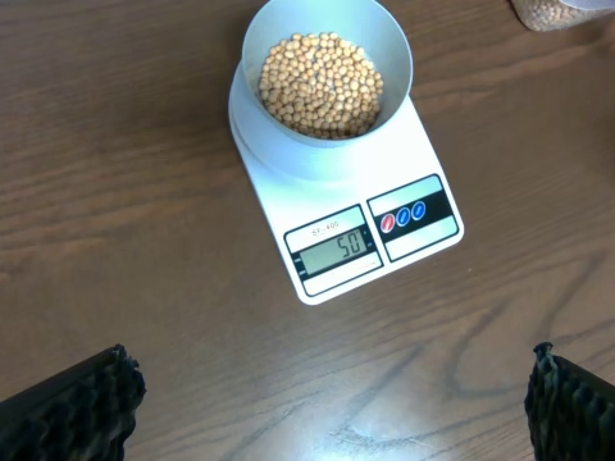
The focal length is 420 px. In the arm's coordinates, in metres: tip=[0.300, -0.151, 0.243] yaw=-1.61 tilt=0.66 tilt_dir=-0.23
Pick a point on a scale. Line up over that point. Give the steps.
Scale: pixel (355, 197)
Where the gripper would land: (290, 329)
Gap right in the picture ~ 0.048 m
Gap up in the picture ~ 0.106 m
Picture right, in the arm's axes = (cos(yaw), sin(yaw)) = (cos(-1.61), sin(-1.61)) = (-0.039, -0.999)
Picture up, in the arm's axes = (-sin(yaw), cos(yaw)) = (0.999, -0.039)
Move = gap right * picture right + gap up * picture up = 0.048 * (-0.039, -0.999) + 0.106 * (0.999, -0.039) = (0.104, -0.052) m
Target = tip + move = (0.300, -0.151) + (0.104, -0.052) = (0.404, -0.203) m
Distance to move = sqrt(0.104**2 + (-0.052)**2) = 0.116 m
Lined up to begin with (within 0.02 m)? 0.116 >= 0.02, so no
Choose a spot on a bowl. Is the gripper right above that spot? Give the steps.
Bowl: pixel (361, 21)
Where the gripper would land: (290, 329)
Gap right in the picture ~ 0.041 m
Gap up in the picture ~ 0.228 m
Picture right, in the arm's axes = (cos(yaw), sin(yaw)) = (cos(-1.61), sin(-1.61)) = (-0.039, -0.999)
Picture up, in the arm's axes = (-sin(yaw), cos(yaw)) = (0.999, -0.039)
Move = gap right * picture right + gap up * picture up = 0.041 * (-0.039, -0.999) + 0.228 * (0.999, -0.039) = (0.226, -0.050) m
Target = tip + move = (0.300, -0.151) + (0.226, -0.050) = (0.526, -0.201) m
Distance to move = sqrt(0.226**2 + (-0.050)**2) = 0.231 m
Lined up (within 0.02 m)? 0.231 >= 0.02, so no
